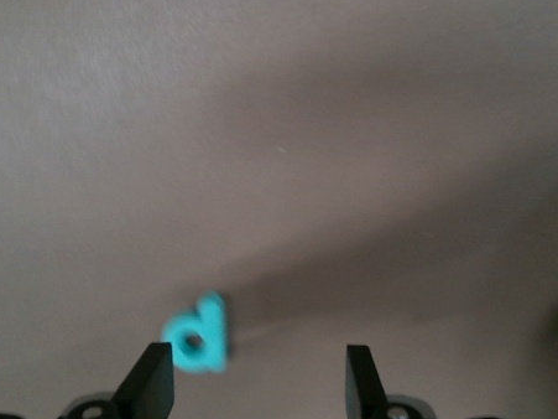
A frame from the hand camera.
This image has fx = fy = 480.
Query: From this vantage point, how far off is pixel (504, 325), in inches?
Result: Approximately 7.9 in.
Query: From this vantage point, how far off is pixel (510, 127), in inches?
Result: Approximately 7.0 in.
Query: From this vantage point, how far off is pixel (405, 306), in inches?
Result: Approximately 7.9 in.
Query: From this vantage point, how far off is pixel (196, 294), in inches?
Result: Approximately 8.0 in.
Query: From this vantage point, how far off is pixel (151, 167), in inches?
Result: Approximately 7.4 in.
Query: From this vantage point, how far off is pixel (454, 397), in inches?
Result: Approximately 8.3 in.
